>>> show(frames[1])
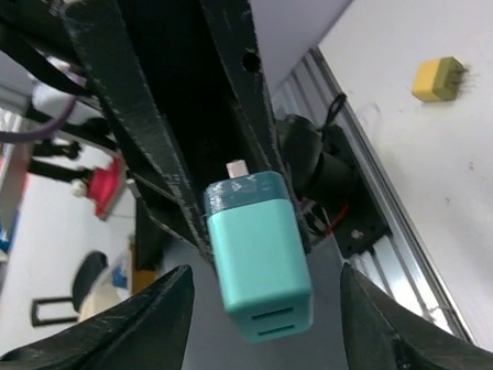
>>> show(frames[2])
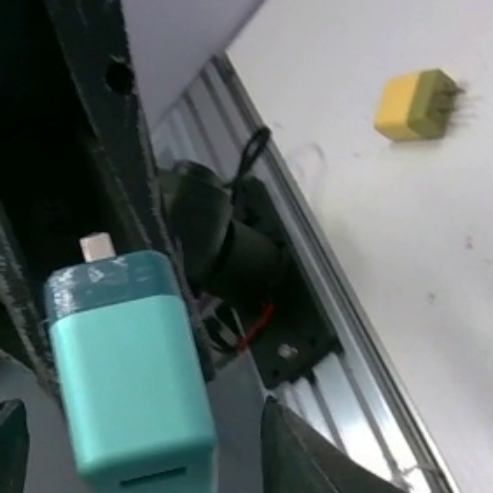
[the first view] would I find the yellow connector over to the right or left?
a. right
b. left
a
